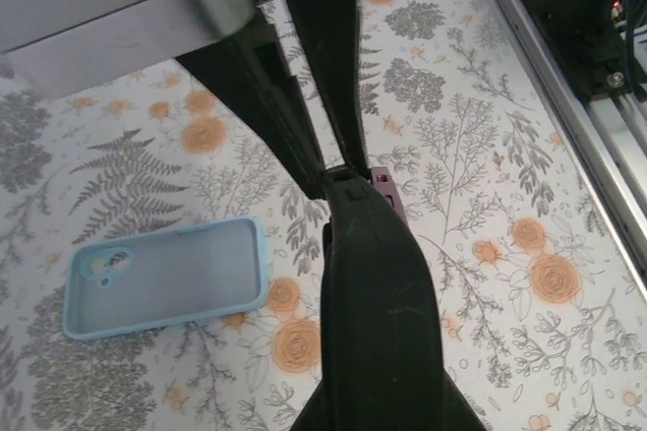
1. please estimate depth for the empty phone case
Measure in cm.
Approx. 33.0 cm
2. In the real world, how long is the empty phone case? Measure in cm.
Approx. 15.7 cm
